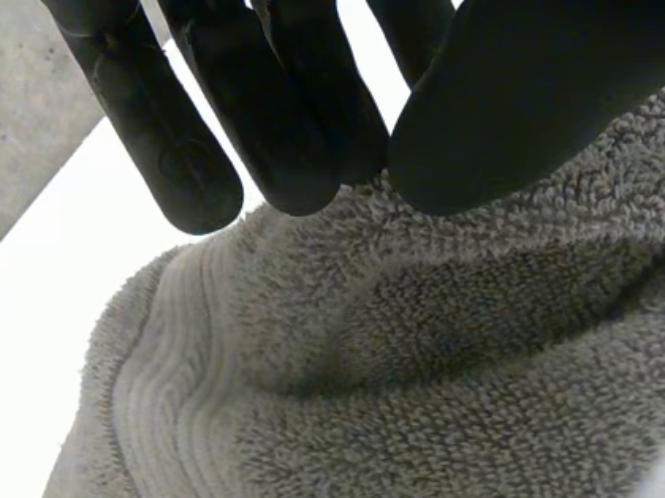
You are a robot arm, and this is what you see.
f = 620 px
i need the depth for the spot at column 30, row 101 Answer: about 60.5 cm
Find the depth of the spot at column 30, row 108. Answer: about 60.4 cm
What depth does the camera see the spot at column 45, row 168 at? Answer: about 61.0 cm
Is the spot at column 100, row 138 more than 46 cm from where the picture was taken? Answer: yes
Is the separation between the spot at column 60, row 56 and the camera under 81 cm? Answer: yes
